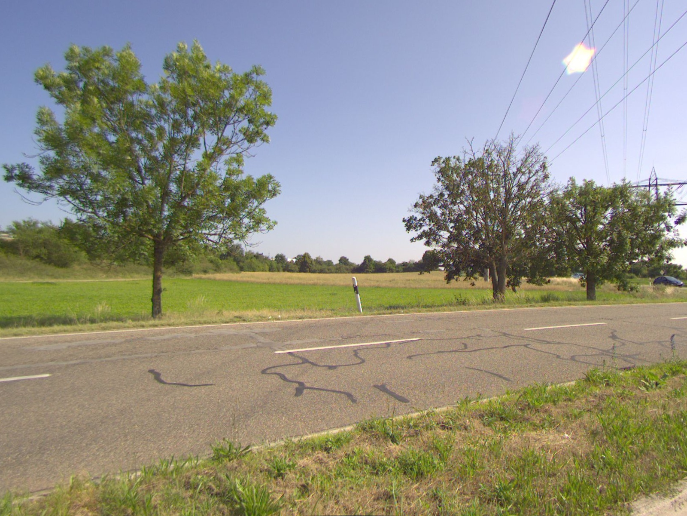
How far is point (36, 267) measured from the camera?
160ft

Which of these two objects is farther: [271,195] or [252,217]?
[271,195]

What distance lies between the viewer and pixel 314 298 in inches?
1031

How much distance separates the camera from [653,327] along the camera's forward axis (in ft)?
31.7

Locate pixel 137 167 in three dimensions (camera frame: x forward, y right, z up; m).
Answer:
(11.48, -5.49, 2.31)

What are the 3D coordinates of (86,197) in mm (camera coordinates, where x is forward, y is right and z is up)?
(10094, -5996, 1354)

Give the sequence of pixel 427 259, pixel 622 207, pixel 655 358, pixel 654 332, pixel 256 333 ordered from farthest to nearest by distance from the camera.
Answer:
pixel 622 207 → pixel 427 259 → pixel 654 332 → pixel 256 333 → pixel 655 358

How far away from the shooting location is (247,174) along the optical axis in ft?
40.9

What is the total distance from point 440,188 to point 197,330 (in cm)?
1230

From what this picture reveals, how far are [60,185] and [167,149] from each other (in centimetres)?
252

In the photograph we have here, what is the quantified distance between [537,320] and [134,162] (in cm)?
1104

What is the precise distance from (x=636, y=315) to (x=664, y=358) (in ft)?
23.0

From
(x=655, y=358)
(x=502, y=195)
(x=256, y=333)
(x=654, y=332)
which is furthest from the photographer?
(x=502, y=195)

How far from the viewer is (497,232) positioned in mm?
17879

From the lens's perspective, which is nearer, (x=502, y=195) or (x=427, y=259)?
(x=502, y=195)

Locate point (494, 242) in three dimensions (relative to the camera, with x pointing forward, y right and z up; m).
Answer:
(17.88, 6.47, 0.64)

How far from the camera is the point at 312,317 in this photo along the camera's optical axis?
410 inches

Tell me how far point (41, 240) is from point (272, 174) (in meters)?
57.1

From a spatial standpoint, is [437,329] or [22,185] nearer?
[437,329]

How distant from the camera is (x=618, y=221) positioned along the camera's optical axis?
729 inches

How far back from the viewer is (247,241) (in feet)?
42.6

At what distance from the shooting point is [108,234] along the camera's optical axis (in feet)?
33.6

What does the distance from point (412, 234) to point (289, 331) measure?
12021 millimetres
